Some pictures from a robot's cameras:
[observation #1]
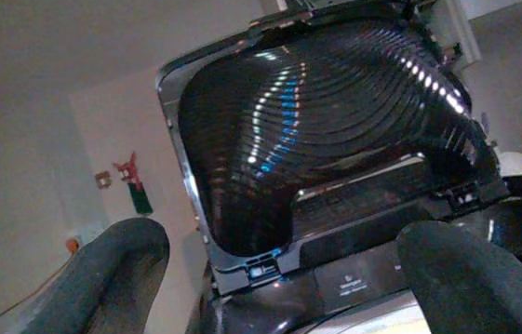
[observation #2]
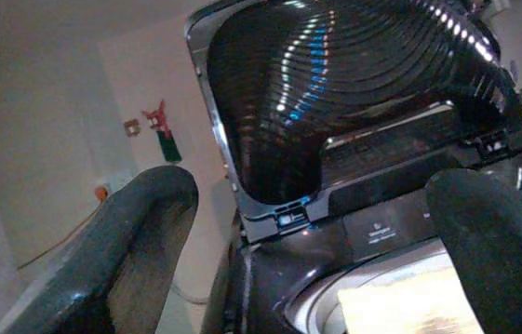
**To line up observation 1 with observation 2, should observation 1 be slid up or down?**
Up

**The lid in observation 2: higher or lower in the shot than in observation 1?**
Higher

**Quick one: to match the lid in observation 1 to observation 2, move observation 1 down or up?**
Up

